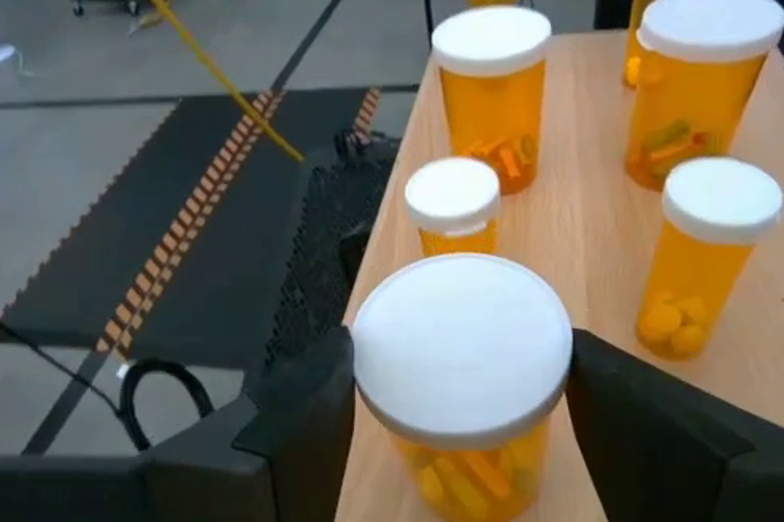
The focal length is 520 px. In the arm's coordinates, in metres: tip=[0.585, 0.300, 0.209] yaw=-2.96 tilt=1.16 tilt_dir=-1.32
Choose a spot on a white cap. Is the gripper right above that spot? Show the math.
White cap: pixel (376, 378)
Spot straight below the gripper: (459, 361)
Error right in the image: about -0.015 m
Error up in the image: about -0.009 m
Image right, in the arm's axes = (cos(yaw), sin(yaw)) = (cos(-2.96), sin(-2.96)) = (-0.984, -0.181)
Image up, in the arm's axes = (-sin(yaw), cos(yaw)) = (0.181, -0.984)
Move = error right * image right + error up * image up = -0.015 * (-0.984, -0.181) + (-0.009) * (0.181, -0.984) = (0.013, 0.012) m
Goal = tip + move = (0.585, 0.300) + (0.013, 0.012) = (0.598, 0.312) m
Length of the move = sqrt(0.013^2 + 0.012^2) = 0.018 m
Lined up (within 0.02 m)? 0.018 < 0.02, so yes
